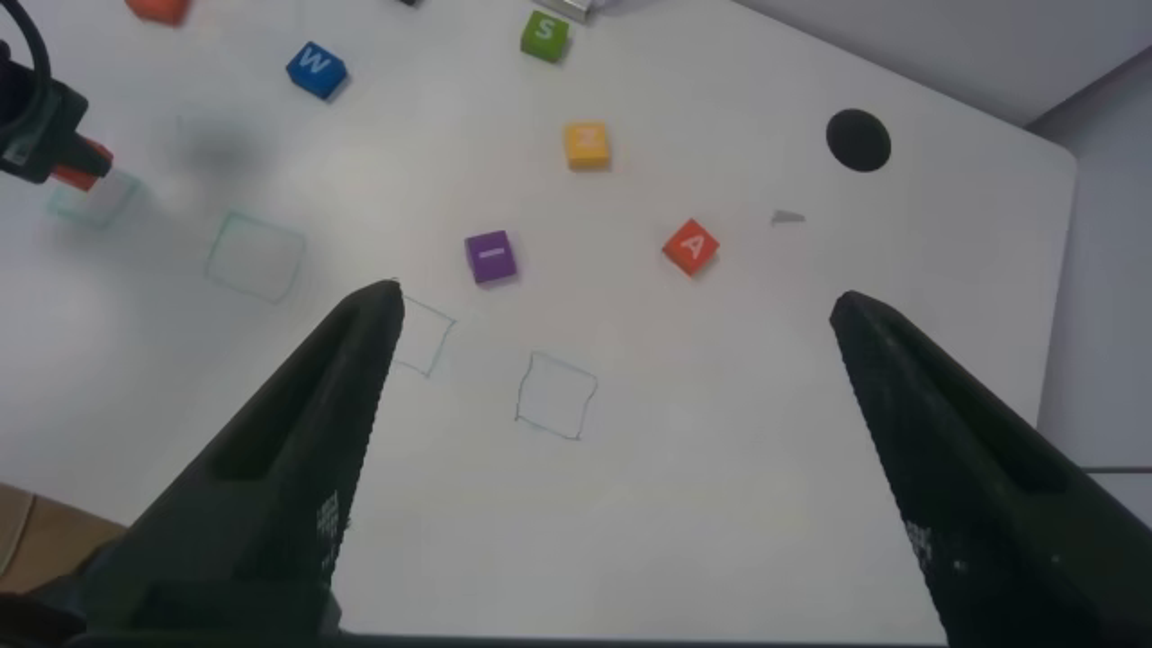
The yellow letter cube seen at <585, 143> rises 2 centimetres from the table.
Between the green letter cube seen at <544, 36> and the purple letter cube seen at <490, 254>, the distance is 18 centimetres.
